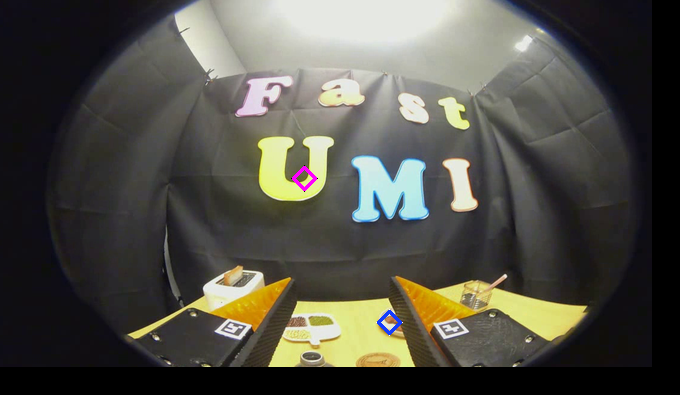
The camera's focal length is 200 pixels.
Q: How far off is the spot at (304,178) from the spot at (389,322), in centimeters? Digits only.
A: 62.0
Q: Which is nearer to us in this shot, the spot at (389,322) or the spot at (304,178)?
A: spot at (389,322)
